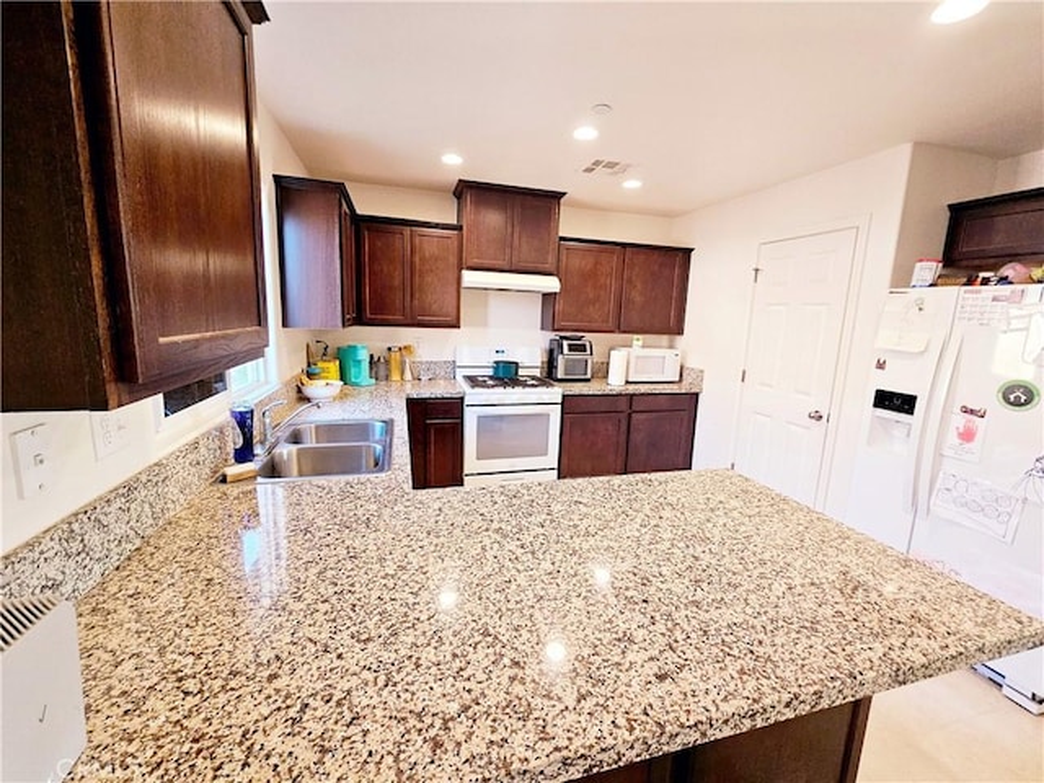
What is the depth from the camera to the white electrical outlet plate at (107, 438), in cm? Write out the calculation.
Opposite edges: (99, 412), (99, 460)
True size across the view ≈ 10.0 cm
Apparent size = 460 - 412 = 48 px
Focal length ≈ 430 px
Depth = focal length * true size / apparent size = 430 * 10.0 / 48 = 89.6 cm
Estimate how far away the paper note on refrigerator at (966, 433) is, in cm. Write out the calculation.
Opposite edges: (967, 406), (958, 458)
True size across the view ≈ 23.3 cm
Apparent size = sqrt((967 - 958)^2 + (458 - 406)^2) = 53 px
Depth = focal length * true size / apparent size = 430 * 23.3 / 53 = 189.0 cm
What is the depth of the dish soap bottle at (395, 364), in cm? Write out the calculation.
Opposite edges: (394, 346), (395, 381)
True size across the view ≈ 28.7 cm
Apparent size = sqrt((395 - 394)^2 + (381 - 346)^2) = 35 px
Depth = focal length * true size / apparent size = 430 * 28.7 / 35 = 352.6 cm
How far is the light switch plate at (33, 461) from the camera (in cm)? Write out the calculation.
Opposite edges: (28, 426), (36, 495)
True size across the view ≈ 11.5 cm
Apparent size = sqrt((36 - 28)^2 + (495 - 426)^2) = 69 px
Depth = focal length * true size / apparent size = 430 * 11.5 / 69 = 71.7 cm
